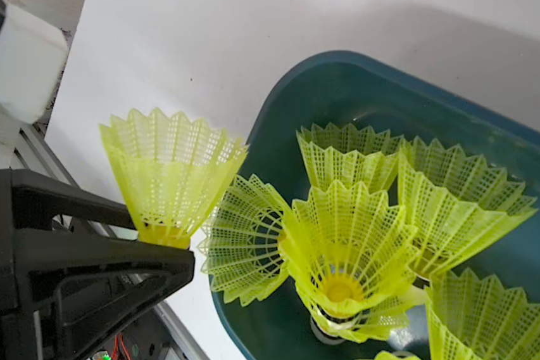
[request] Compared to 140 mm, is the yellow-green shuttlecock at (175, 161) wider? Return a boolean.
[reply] False
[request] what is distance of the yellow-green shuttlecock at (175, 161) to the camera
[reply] It's roughly 20 cm from the lens.
